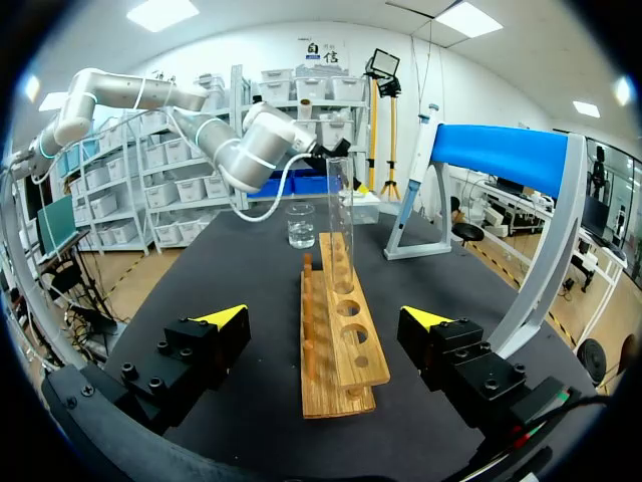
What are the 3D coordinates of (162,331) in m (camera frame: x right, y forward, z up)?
(-0.246, 0.222, -0.145)

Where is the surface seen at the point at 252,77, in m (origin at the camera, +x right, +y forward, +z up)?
(-0.811, 1.767, 1.743)

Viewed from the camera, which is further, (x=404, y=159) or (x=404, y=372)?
(x=404, y=159)

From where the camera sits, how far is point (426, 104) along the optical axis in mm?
2070

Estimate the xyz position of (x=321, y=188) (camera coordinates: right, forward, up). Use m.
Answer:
(-0.035, 1.821, 0.410)

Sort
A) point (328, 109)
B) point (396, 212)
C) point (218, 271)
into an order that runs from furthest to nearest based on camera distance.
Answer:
1. point (328, 109)
2. point (396, 212)
3. point (218, 271)

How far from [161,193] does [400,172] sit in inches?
107.12

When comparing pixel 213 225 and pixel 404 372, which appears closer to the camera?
pixel 404 372

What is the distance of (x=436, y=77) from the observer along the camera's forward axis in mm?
1912

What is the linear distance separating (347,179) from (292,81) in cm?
199.7

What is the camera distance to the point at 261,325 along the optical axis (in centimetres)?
26.3

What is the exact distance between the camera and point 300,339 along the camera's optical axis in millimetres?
241

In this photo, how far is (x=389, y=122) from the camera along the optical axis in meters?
2.118

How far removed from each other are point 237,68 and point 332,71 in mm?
1063

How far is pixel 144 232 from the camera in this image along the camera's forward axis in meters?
1.889

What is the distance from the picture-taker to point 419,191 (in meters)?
2.519

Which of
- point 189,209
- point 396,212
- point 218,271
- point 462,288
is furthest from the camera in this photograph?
point 189,209

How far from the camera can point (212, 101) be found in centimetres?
147.3

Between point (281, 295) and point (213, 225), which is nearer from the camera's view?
point (281, 295)

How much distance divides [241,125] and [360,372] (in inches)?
75.79

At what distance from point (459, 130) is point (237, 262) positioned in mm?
473

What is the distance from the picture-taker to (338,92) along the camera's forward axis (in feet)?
5.055

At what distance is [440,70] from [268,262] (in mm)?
3153
